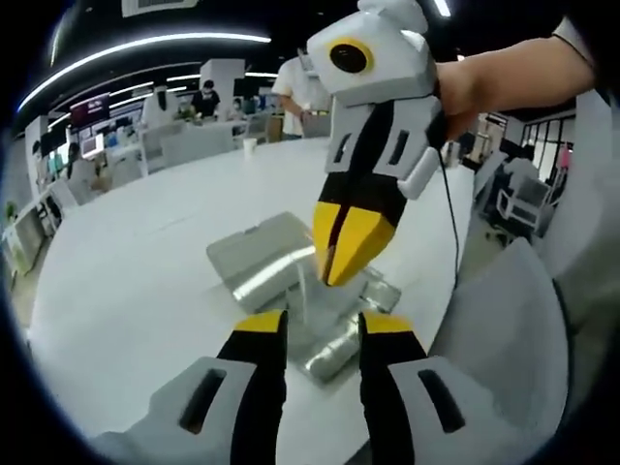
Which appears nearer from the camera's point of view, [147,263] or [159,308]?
[159,308]

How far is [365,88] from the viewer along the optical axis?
0.369 feet

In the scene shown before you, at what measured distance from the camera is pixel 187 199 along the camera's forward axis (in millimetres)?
553

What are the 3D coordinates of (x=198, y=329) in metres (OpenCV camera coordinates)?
(-0.169, 0.147, 0.227)

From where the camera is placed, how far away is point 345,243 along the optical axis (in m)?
0.111

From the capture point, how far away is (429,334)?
24.1cm

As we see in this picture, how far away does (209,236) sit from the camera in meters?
0.405

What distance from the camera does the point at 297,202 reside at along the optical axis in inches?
21.93

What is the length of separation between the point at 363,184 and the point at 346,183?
0.013m

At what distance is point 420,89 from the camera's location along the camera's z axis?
94 millimetres

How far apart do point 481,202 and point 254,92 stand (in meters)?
4.381

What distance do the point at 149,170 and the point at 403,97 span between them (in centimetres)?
193.8

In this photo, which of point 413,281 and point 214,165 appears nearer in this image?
point 413,281

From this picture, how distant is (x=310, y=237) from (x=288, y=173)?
48.3 cm

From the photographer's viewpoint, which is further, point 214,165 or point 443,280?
point 214,165

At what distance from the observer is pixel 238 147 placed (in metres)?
1.155

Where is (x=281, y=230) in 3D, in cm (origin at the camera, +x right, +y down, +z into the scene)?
(-6.1, 0.8, 33.8)

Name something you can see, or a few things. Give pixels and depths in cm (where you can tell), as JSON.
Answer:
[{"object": "guide fixture", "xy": [334, 334], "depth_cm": 24.6}, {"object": "flat grey panel", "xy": [254, 254], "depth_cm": 29.2}, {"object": "clear sheet", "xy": [307, 288]}, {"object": "white table", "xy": [146, 262], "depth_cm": 31.3}]
